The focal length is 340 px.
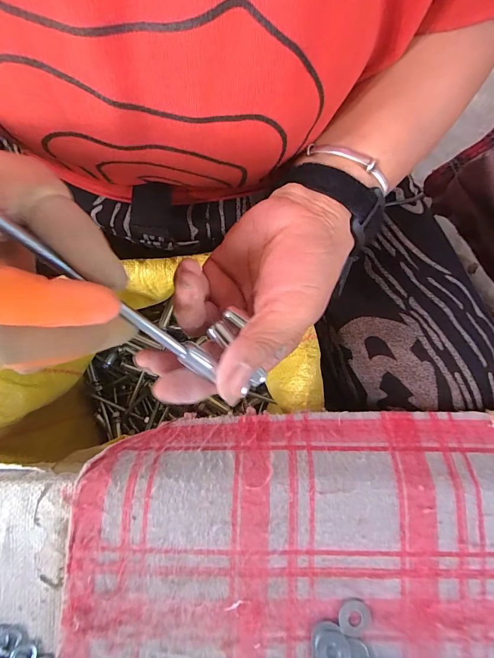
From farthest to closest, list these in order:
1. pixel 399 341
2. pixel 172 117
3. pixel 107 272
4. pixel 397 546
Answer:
pixel 399 341 → pixel 397 546 → pixel 172 117 → pixel 107 272

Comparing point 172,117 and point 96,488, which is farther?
point 96,488

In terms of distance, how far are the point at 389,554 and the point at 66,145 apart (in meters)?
0.304

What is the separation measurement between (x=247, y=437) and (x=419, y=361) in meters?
0.147

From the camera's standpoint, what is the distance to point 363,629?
194mm

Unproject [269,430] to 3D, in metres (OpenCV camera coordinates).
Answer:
(0.015, 0.069, 0.234)

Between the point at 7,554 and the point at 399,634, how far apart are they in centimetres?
23.4

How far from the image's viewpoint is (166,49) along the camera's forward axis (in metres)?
0.158

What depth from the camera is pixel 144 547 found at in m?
0.203

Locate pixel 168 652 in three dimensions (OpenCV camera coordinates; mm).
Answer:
(-45, 183, 195)

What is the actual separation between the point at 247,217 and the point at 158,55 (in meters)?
0.089

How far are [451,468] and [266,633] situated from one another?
14.6 cm

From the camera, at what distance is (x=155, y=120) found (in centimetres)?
18.1

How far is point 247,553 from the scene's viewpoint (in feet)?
0.663

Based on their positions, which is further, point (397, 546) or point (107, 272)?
point (397, 546)

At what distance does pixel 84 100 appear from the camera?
0.174m

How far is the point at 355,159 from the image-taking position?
8.44 inches

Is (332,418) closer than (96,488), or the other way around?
(96,488)

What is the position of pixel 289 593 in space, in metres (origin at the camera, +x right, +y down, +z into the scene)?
(0.024, 0.154, 0.200)

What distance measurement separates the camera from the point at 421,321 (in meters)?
0.271

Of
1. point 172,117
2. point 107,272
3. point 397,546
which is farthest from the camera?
point 397,546

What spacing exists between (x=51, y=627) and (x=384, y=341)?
0.957 ft

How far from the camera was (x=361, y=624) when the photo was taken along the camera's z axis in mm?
195
